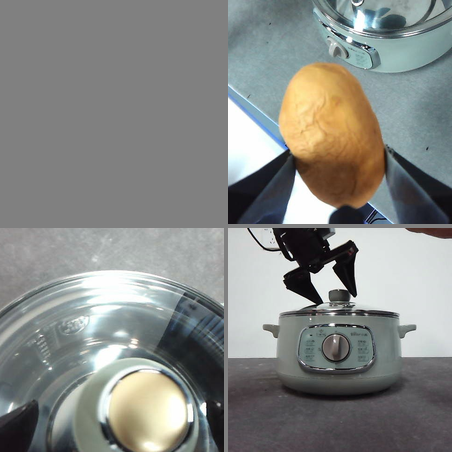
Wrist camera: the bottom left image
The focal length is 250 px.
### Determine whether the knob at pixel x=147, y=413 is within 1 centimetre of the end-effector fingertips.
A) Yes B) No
B)

